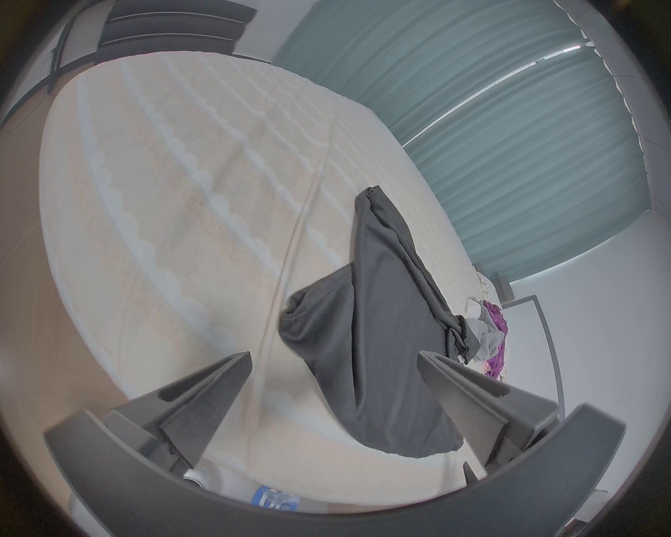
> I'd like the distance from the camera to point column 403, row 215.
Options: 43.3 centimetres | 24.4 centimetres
43.3 centimetres
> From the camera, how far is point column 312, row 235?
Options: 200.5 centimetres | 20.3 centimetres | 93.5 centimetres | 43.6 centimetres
20.3 centimetres
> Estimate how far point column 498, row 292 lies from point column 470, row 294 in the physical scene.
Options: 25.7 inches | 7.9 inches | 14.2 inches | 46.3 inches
46.3 inches
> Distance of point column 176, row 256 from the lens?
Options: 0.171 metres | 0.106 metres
0.106 metres
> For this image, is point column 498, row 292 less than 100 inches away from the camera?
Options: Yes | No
Yes
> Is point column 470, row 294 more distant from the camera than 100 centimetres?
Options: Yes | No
No
